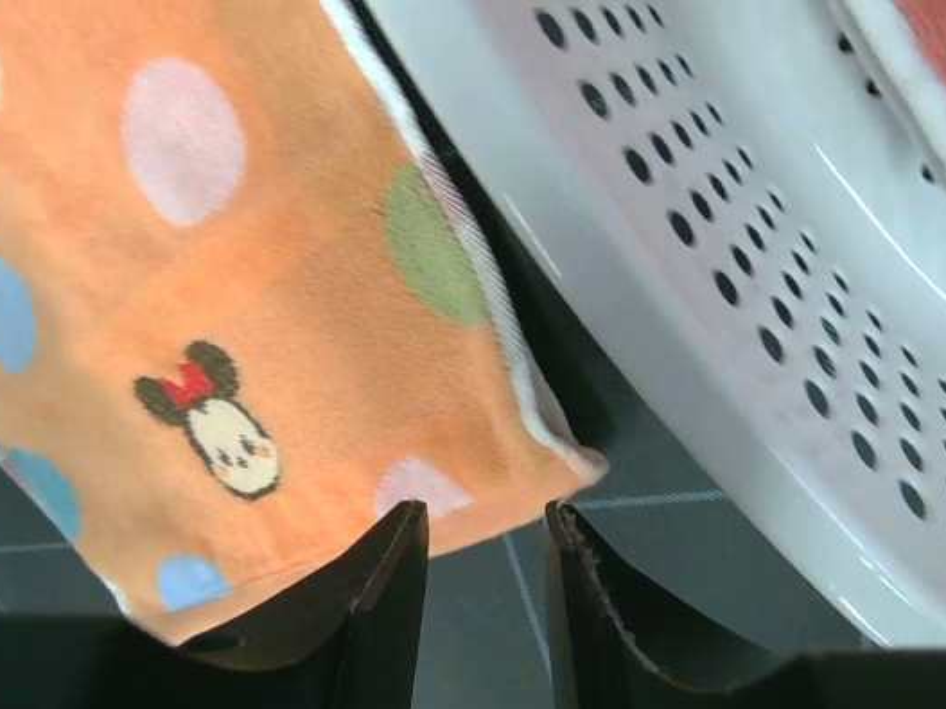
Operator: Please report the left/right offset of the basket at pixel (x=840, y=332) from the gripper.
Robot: I'd say 7.1 centimeters to the right.
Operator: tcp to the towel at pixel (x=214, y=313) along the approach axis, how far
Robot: Something like 9.8 centimeters.
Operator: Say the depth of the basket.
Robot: I'd estimate 13.7 centimeters.
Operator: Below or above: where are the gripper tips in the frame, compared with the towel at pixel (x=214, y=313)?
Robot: The gripper tips appear below the towel at pixel (x=214, y=313) in the frame.
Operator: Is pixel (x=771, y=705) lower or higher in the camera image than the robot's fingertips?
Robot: In the camera image, pixel (x=771, y=705) appears lower than the robot's fingertips.
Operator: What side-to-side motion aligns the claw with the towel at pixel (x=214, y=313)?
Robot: Something like 9.2 centimeters to the left.
